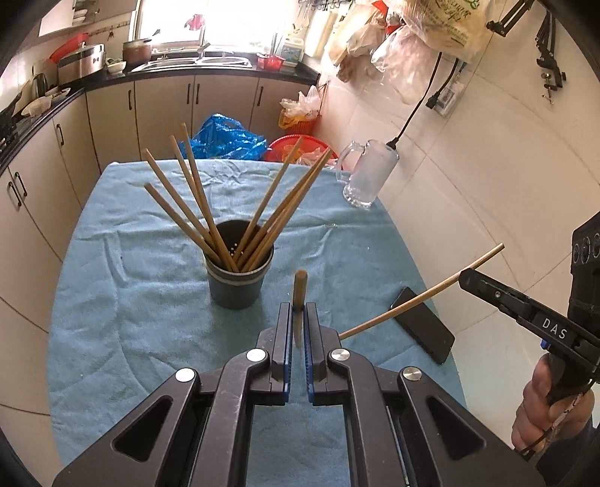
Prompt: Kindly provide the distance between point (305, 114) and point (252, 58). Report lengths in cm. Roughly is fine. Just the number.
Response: 75

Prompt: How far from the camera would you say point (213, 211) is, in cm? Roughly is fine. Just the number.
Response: 40

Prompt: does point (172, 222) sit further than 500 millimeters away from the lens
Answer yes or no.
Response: no

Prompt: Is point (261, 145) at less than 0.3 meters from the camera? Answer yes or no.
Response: no

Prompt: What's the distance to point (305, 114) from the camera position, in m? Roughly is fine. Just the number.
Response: 1.05

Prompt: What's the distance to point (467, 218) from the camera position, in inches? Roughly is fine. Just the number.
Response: 18

